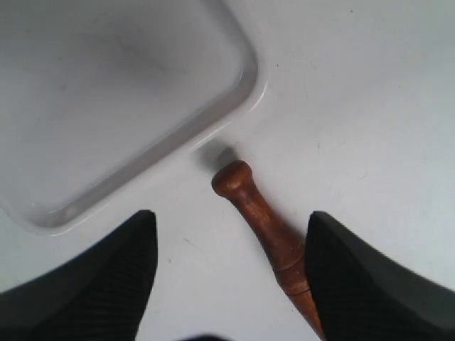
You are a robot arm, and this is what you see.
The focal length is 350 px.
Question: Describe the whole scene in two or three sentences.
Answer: A reddish-brown, rod-shaped object with a rounded knob at its end lies on a pale surface next to a grey tray with rounded corners. Two black gripper fingers reach in from the lower left and lower right, with the right one overlapping part of the brown object.

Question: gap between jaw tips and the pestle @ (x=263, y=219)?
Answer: approximately 3.2 in

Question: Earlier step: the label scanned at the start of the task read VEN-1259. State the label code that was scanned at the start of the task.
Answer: The scanned label code was VEN-1259.

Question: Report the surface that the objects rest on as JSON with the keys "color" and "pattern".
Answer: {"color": "white or light grey", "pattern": "plain"}

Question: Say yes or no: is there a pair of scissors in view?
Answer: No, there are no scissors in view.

